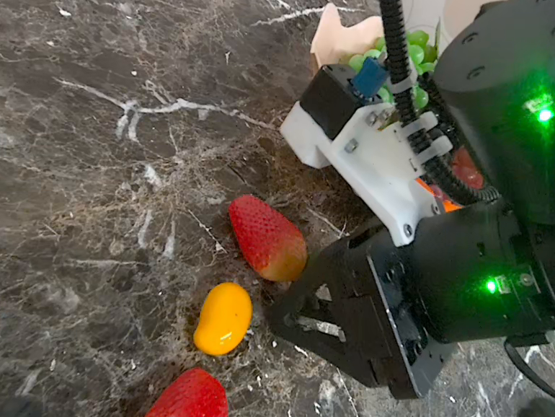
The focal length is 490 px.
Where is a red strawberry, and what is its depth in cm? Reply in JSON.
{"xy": [271, 239], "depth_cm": 29.7}
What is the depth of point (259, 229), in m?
0.302
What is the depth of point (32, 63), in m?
0.288
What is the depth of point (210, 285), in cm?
28.5
